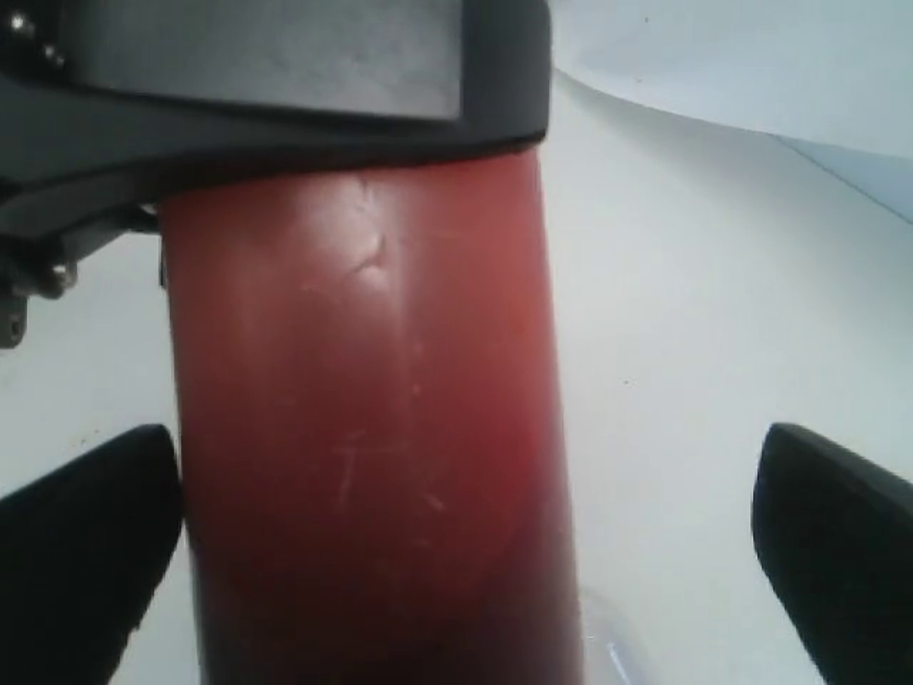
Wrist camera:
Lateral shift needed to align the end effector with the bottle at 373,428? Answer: Left 1.2 centimetres.
